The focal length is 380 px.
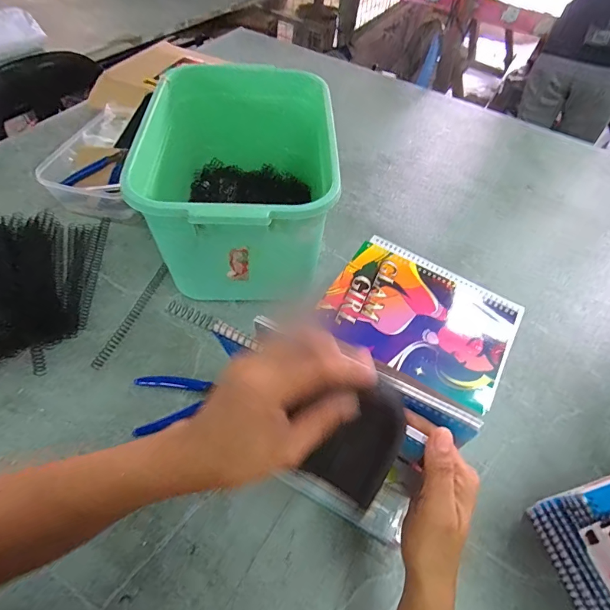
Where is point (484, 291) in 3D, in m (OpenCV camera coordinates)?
(0.215, -0.017, 0.449)

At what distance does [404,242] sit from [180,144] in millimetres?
406

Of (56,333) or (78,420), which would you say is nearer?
(78,420)

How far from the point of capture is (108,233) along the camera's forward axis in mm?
638

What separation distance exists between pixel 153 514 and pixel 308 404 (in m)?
0.282

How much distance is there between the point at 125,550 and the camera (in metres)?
0.384

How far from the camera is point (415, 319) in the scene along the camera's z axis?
0.416 m

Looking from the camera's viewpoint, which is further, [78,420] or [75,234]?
[75,234]

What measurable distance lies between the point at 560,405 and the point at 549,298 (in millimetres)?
186

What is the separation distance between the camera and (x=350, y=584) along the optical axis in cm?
36.8

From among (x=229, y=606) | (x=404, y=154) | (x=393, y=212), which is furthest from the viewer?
(x=404, y=154)

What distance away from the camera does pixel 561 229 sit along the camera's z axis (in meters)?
0.712

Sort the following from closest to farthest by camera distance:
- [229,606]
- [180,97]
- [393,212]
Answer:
[229,606] < [180,97] < [393,212]

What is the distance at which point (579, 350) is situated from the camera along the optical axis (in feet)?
1.761

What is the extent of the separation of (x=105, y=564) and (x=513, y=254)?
714 mm

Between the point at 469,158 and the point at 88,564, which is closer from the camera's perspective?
the point at 88,564

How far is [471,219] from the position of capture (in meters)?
0.712

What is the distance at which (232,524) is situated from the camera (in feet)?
1.297

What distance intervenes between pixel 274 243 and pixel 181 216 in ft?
0.354

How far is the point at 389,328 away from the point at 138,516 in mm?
326

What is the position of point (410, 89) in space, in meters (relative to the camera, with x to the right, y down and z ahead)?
(0.285, -0.577, 1.019)

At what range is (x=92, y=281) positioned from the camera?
57.6cm

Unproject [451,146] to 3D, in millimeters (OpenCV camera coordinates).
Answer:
(329, -355, 849)
